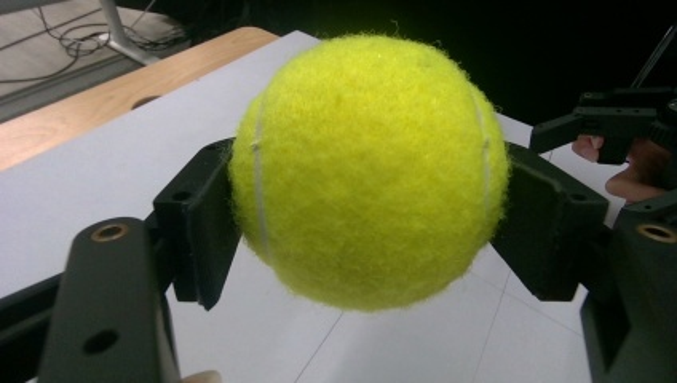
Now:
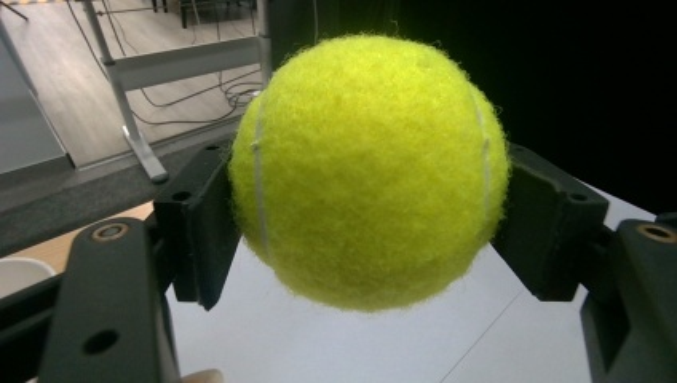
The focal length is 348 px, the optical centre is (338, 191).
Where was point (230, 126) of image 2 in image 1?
[75, 84]
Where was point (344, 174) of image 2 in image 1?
moved
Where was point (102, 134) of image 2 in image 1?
out of view
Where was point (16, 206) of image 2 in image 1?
out of view
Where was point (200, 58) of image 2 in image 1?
out of view
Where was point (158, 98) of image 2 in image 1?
out of view
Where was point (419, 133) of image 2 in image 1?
moved
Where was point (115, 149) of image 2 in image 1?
out of view
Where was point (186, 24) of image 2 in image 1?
out of view
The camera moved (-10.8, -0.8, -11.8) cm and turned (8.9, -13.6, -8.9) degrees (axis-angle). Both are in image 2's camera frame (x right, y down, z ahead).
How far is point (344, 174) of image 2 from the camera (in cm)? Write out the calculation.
Match in image 1: it moved, so can't triangulate
Estimated depth ≈ 7.1 cm
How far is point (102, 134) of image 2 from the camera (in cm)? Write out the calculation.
Match in image 1: out of view, so can't triangulate
Estimated depth ≈ 177.2 cm
